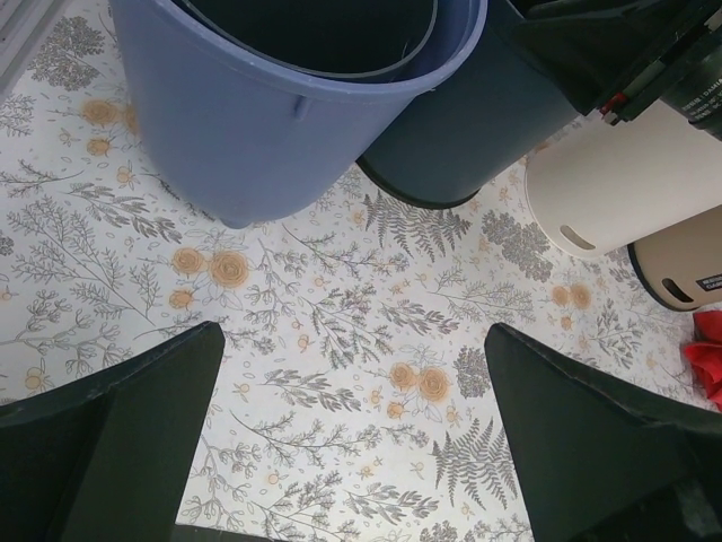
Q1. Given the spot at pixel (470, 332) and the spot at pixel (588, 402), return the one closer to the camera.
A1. Pretty sure it's the spot at pixel (588, 402).

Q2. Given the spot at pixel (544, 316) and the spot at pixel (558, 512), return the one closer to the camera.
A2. Pretty sure it's the spot at pixel (558, 512).

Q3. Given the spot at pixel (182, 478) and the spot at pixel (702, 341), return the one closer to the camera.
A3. Pretty sure it's the spot at pixel (182, 478).

